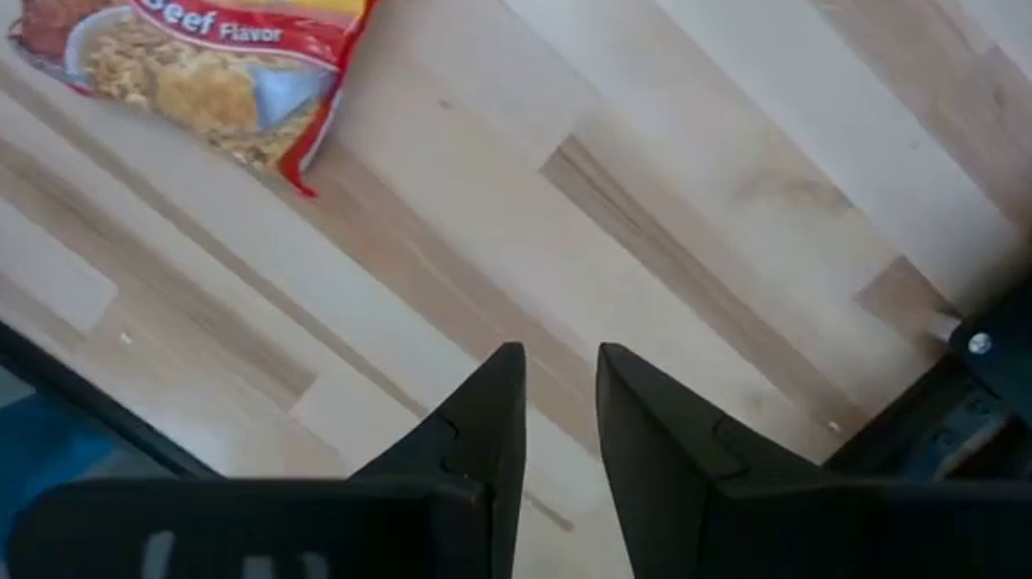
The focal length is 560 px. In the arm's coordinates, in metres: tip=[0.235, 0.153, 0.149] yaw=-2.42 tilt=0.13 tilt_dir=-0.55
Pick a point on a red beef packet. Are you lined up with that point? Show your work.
Red beef packet: pixel (195, 30)
Where the gripper would land: (547, 234)
Error right in the image ~ -0.137 m
Error up in the image ~ 0.085 m
Image right, in the arm's axes = (cos(yaw), sin(yaw)) = (cos(-2.42), sin(-2.42)) = (-0.751, -0.661)
Image up, in the arm's axes = (-sin(yaw), cos(yaw)) = (0.661, -0.751)
Move = error right * image right + error up * image up = -0.137 * (-0.751, -0.661) + 0.085 * (0.661, -0.751) = (0.159, 0.027) m
New position = tip + move = (0.235, 0.153) + (0.159, 0.027) = (0.394, 0.180) m
Length of the move = sqrt(0.159**2 + 0.027**2) = 0.161 m
Lined up (within 0.02 m)? 0.161 >= 0.02, so no
